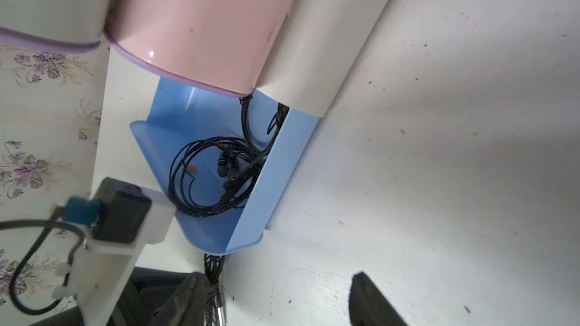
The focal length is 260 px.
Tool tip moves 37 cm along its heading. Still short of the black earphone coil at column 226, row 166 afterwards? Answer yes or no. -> no
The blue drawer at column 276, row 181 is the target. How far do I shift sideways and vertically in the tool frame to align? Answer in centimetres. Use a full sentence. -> It's 0.2 cm to the right and 2.6 cm down in the gripper's frame.
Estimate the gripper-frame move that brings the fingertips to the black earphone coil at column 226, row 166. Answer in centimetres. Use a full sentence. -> The gripper should go 4.8 cm to the left, 5.3 cm down and 16.2 cm forward.
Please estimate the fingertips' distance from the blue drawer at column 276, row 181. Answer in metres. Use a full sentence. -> The gap between the jaw tips and the blue drawer at column 276, row 181 is about 0.102 m.
